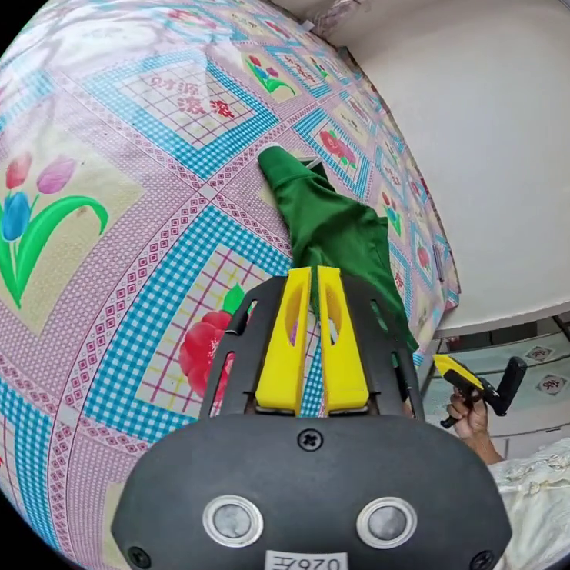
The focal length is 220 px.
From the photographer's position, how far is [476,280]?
0.865m

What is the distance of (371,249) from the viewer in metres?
0.362

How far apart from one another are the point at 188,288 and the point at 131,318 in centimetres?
5.5

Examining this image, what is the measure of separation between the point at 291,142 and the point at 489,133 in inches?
46.74

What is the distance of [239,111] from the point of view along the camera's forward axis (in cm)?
26.6

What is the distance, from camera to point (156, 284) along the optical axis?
0.538 feet

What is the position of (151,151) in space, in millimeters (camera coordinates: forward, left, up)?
(176, 144, 133)

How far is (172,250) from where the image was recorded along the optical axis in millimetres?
178

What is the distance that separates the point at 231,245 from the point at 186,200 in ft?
0.214

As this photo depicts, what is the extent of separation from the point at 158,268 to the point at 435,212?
50.90 inches

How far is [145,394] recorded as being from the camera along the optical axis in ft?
0.450

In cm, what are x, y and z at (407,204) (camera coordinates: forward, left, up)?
(69.5, -45.9, 30.8)

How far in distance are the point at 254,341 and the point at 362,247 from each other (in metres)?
0.306

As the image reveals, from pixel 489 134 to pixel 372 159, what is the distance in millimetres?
845

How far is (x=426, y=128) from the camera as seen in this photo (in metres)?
0.844

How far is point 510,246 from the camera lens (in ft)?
2.251

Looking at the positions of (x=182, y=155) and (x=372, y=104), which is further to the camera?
(x=372, y=104)

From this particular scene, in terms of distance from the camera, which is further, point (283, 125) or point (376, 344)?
point (283, 125)

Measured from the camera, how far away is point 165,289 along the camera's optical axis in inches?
6.59

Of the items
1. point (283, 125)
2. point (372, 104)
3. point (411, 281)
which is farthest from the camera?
point (372, 104)

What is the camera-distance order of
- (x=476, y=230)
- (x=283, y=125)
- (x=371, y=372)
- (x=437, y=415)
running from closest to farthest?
(x=371, y=372) → (x=283, y=125) → (x=476, y=230) → (x=437, y=415)

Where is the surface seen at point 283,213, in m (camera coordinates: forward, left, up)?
(0.250, 0.003, 0.085)

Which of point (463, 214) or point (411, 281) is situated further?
point (463, 214)
